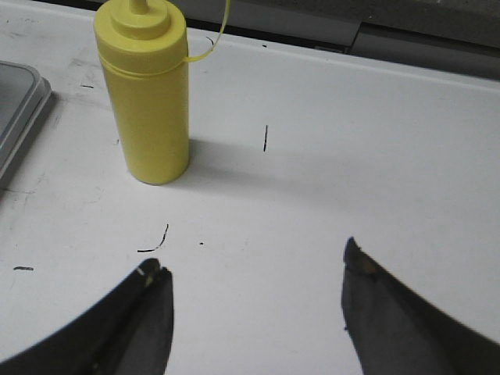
Sideways and up-down adjustment to point the claw at the bottle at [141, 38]? Answer: 2.8 in left, 2.7 in up
How far away from the viewer does the bottle sit? Answer: 9.8 in
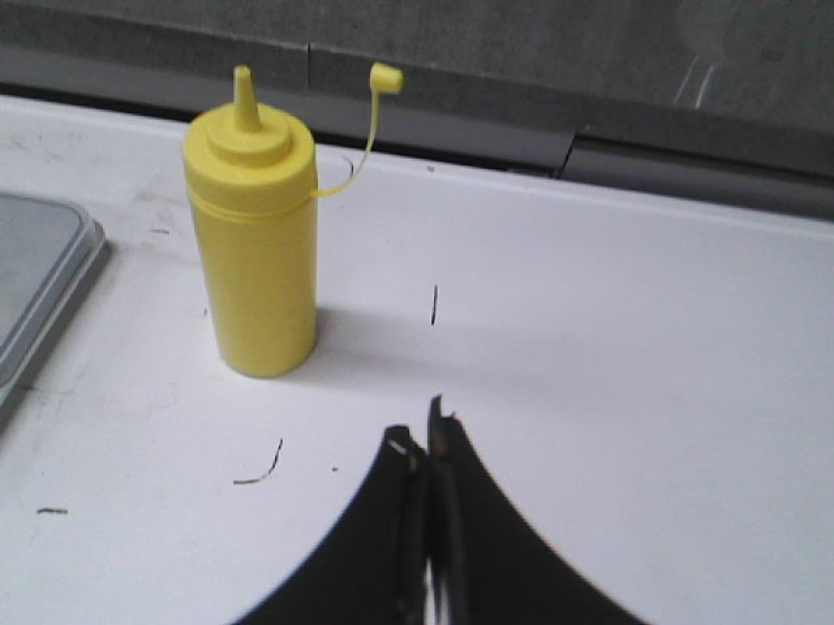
Sideways and up-down adjustment to point the claw at the bottle? Answer: 3.0 in left, 1.2 in up
How far away from the viewer does the bottle sit? Answer: 11.1 in
